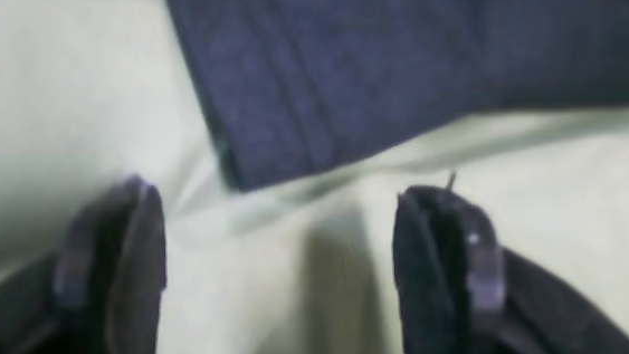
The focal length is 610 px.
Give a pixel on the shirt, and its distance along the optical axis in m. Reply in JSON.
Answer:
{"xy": [453, 9], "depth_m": 0.148}

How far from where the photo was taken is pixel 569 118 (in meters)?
0.16

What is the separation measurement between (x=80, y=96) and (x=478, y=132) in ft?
0.31

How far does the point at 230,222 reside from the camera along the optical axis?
5.21 inches

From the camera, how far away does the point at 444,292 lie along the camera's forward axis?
8.3cm

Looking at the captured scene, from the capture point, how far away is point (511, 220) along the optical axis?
5.97 inches

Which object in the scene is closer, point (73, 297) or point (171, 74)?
point (73, 297)

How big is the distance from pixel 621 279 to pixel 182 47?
12.2 centimetres

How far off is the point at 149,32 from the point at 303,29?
3.4cm

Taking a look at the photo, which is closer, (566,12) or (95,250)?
(95,250)

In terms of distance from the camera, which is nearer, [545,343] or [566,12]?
[545,343]

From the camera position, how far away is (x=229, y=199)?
13.3 centimetres

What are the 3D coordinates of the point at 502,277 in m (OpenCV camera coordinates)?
(0.024, 0.013, 0.078)

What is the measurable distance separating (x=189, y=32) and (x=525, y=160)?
0.09 m

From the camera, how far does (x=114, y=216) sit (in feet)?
0.29

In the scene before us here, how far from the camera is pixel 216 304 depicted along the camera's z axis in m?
0.13

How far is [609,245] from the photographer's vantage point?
157 mm

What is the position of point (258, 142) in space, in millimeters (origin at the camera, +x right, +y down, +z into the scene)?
(-12, -7, 132)
